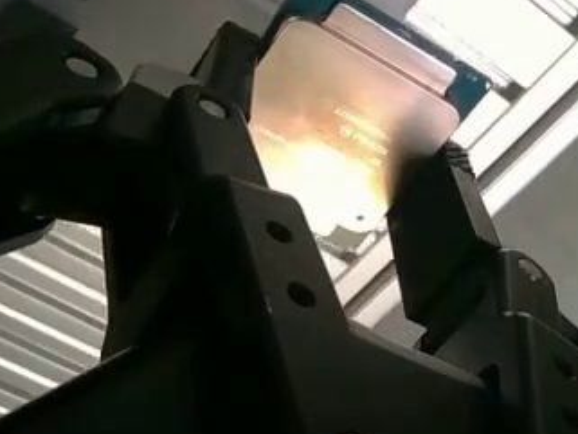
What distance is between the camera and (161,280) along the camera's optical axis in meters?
0.093

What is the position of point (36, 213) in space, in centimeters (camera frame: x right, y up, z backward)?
(-3.6, 0.1, -10.2)

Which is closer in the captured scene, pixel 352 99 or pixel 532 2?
pixel 352 99

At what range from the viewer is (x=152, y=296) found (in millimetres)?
93

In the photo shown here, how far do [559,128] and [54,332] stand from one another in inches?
11.39

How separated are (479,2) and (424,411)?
0.243 metres

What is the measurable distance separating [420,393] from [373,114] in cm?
6.9

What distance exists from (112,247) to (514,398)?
59 mm

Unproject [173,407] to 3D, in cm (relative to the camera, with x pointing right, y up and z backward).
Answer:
(-1.1, -1.8, -7.2)

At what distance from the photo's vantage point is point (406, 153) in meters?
0.145

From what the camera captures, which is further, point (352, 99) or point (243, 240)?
point (352, 99)

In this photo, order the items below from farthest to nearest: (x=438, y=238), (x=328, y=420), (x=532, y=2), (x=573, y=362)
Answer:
(x=532, y=2)
(x=438, y=238)
(x=573, y=362)
(x=328, y=420)

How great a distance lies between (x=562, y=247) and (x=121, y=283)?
1.477 m

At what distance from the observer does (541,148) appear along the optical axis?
326mm

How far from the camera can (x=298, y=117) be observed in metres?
0.141

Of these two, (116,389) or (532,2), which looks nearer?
(116,389)

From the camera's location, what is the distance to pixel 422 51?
0.437 ft

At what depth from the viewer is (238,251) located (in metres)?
0.081

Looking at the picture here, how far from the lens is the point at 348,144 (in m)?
0.144

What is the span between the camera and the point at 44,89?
97mm

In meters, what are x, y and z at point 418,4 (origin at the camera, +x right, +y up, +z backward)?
(0.054, 0.089, -0.288)

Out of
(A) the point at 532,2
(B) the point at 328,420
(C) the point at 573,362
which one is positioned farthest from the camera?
(A) the point at 532,2

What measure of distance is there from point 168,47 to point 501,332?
23.0 cm
